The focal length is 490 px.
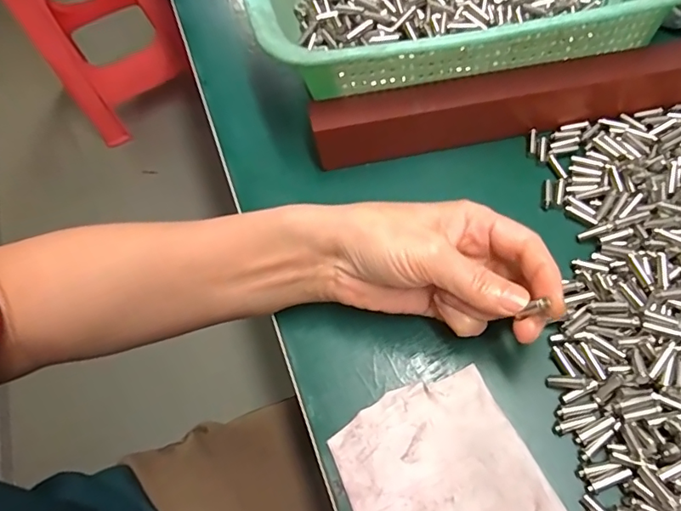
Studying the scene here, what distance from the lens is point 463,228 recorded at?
23.9cm

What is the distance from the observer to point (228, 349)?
0.575 m

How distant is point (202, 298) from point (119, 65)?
1.290 metres

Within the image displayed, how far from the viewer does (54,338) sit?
0.297m

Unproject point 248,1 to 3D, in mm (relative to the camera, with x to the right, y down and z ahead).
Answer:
(-52, -151, 307)

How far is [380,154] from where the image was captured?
0.332 metres

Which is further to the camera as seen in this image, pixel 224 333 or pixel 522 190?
pixel 224 333

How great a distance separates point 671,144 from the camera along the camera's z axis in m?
0.297

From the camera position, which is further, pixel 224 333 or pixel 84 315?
pixel 224 333

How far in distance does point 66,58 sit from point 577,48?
4.368 ft

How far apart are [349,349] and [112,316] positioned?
128 mm

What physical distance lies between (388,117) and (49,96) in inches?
62.57

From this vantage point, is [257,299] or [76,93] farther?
[76,93]

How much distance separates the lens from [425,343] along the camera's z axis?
0.265m

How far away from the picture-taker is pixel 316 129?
0.307m

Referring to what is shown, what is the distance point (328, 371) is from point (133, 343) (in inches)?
4.81

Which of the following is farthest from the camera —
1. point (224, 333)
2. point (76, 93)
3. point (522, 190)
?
point (76, 93)

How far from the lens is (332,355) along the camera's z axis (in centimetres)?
27.1

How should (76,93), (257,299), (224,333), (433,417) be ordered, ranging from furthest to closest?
1. (76,93)
2. (224,333)
3. (257,299)
4. (433,417)

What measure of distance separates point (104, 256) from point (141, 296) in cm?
2.8

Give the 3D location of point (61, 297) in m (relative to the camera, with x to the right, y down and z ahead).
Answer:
(-0.144, 0.022, 0.288)

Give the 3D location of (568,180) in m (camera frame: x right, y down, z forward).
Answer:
(0.147, -0.048, 0.299)

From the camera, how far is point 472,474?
0.226 metres
